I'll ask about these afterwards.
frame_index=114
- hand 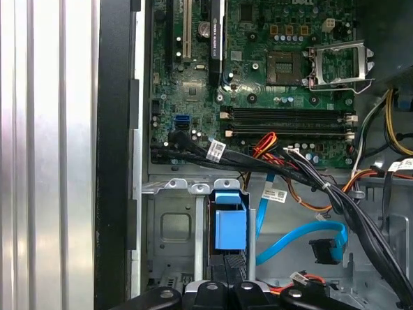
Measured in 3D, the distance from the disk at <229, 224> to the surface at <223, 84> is 8 inches.
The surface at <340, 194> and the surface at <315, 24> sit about 8 inches from each other.
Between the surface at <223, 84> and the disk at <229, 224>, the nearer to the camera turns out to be the disk at <229, 224>.
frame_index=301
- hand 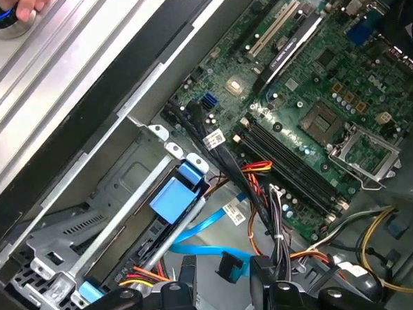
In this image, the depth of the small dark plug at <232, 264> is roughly 6 inches.
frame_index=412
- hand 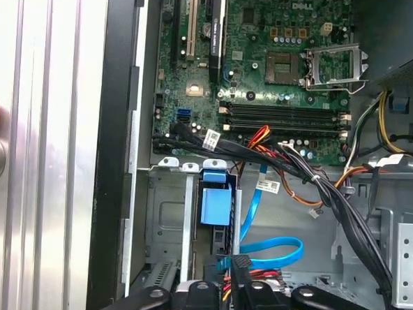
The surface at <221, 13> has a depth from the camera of 11 inches.
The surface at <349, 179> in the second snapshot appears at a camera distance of 13 inches.
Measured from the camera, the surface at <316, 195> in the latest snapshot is 14 inches away.
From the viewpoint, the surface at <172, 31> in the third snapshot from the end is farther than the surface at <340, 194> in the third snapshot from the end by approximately 2 inches.
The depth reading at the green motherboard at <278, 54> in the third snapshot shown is 14 inches.
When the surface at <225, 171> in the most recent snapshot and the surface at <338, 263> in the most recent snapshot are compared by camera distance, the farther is the surface at <338, 263> in the most recent snapshot.
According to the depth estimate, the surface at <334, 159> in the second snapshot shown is 13 inches from the camera.
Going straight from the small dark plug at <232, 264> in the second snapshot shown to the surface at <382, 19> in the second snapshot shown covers 12 inches.
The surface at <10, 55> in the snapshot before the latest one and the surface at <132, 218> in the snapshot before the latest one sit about 12 inches from each other.
